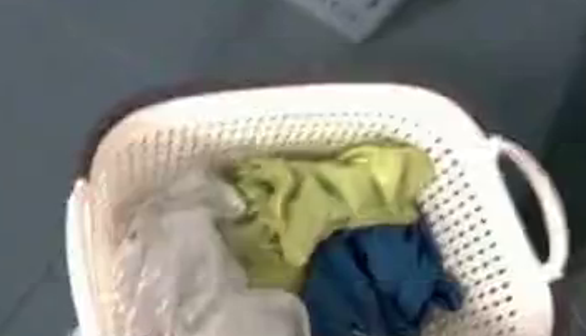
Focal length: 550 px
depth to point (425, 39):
82.7 centimetres.
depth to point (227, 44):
72.7 centimetres.
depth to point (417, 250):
55.7 centimetres.
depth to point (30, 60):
64.1 centimetres.
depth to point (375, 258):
54.6 centimetres.
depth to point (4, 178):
56.6 centimetres.
